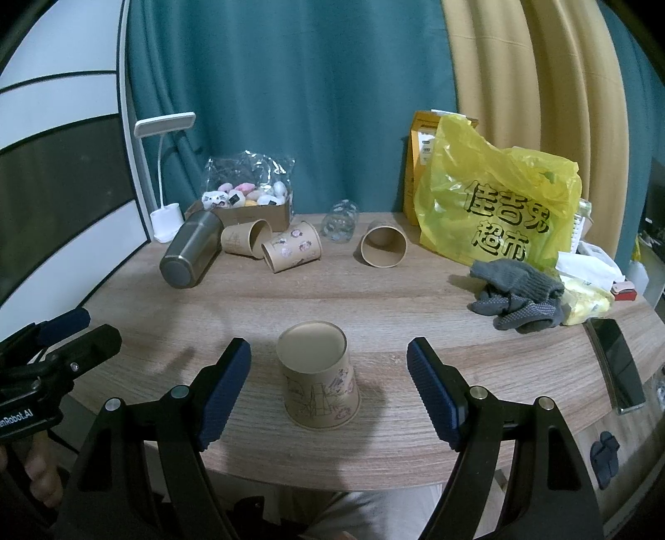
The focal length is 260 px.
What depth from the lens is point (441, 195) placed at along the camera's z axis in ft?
1.368

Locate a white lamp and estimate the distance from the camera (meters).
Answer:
[166, 219], 0.570 meters

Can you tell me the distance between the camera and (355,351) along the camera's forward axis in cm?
27.7

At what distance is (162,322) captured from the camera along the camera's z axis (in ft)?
1.051

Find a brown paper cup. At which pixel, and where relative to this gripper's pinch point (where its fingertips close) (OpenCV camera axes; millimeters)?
(317,380), offset (-9, 37, 35)

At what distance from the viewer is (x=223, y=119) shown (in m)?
0.506

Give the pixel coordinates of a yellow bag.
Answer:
(498,207)

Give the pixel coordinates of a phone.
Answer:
(617,365)

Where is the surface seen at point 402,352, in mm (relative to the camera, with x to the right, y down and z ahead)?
(83, 88, 269)

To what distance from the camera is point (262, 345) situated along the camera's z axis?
28.8cm

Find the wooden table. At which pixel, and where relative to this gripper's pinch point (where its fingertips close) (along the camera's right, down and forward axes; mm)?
(332, 298), offset (4, -1, 228)

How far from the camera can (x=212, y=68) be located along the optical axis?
16.48 inches

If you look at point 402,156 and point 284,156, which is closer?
point 402,156

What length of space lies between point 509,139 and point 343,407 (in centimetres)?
70.5

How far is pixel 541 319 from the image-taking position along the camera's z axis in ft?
0.742

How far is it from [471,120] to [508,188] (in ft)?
0.636

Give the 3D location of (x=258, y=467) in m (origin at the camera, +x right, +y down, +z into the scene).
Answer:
(-0.059, 0.164, 0.164)

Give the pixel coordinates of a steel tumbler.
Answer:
(191,255)

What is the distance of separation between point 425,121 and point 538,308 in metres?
0.407

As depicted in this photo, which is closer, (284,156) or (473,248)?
(473,248)

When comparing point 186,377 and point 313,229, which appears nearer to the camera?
point 186,377

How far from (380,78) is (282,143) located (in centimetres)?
28.3

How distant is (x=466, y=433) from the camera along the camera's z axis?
0.059m
